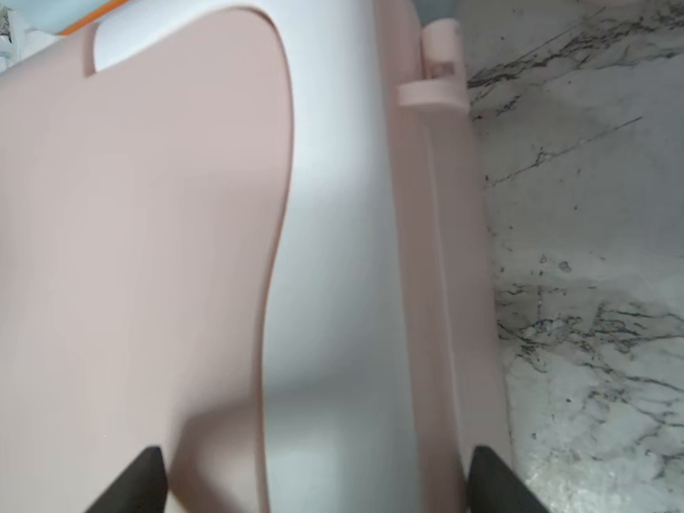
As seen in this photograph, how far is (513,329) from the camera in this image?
21.4cm

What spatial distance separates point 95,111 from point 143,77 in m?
0.02

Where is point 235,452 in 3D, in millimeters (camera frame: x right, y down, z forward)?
(-23, 39, 92)

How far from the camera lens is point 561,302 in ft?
0.67

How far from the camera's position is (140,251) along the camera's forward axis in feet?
0.34

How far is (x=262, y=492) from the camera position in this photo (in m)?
0.09

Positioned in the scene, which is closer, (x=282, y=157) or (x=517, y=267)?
(x=282, y=157)

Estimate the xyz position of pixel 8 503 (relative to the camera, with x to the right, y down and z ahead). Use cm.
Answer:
(-10.9, 7.5, 13.8)

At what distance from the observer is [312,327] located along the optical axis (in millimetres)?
84

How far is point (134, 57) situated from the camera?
0.10 meters

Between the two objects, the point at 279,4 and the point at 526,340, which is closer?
the point at 279,4

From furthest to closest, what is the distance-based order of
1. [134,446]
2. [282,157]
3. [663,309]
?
[663,309] > [134,446] > [282,157]

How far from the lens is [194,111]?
9.6 centimetres

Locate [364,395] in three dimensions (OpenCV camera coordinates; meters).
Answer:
(0.004, 0.023, 0.080)

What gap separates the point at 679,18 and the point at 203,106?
0.661 ft

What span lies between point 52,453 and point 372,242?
117 millimetres

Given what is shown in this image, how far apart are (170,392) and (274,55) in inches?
2.96

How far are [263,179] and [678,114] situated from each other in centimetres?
18.7

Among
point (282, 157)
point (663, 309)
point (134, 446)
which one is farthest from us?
point (663, 309)

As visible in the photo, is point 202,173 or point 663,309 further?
point 663,309

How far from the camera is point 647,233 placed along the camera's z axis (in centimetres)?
19.0

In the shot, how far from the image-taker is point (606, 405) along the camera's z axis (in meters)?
0.20

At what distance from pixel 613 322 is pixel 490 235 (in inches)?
2.42
